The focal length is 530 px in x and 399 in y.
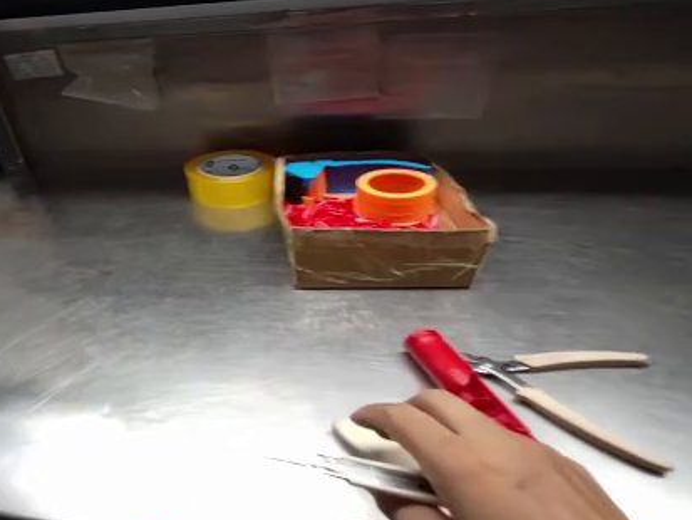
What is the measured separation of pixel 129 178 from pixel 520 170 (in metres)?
0.488

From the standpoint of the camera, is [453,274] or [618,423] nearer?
[618,423]

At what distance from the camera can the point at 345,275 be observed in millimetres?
482

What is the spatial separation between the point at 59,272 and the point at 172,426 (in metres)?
0.246

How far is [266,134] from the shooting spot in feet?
2.194

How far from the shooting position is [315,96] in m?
0.625

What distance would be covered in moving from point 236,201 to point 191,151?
13.8 centimetres

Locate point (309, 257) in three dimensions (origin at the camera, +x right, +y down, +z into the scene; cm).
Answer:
(-3.1, -0.3, 46.7)

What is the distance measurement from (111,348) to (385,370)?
0.208m

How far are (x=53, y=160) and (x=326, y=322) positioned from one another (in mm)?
491

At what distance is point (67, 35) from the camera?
0.538 meters

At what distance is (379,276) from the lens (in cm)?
48.6

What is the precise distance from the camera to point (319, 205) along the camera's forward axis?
608mm

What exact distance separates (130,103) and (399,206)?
1.167 feet

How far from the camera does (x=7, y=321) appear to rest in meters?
0.414

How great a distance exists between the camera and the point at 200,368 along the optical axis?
392 mm

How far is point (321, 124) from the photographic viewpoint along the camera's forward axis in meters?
0.654

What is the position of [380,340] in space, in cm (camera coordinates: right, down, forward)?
(2.2, 8.1, 44.4)

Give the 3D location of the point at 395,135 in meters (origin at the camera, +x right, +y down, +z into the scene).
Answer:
(0.056, -0.199, 0.673)
